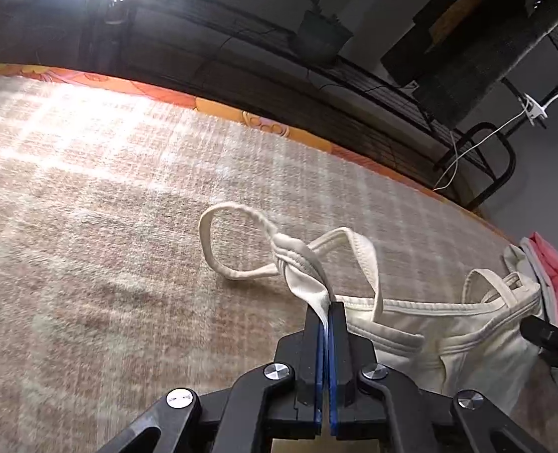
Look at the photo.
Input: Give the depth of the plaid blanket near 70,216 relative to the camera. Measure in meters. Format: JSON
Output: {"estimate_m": 0.169}
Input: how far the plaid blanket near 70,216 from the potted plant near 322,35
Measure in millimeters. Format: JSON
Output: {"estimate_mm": 751}
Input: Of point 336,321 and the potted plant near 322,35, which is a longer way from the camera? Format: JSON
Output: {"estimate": "potted plant near 322,35"}
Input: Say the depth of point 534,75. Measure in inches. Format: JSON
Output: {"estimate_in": 38.7}
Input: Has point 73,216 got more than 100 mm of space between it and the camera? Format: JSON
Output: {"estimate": true}
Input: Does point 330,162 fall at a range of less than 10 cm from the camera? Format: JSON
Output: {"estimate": false}
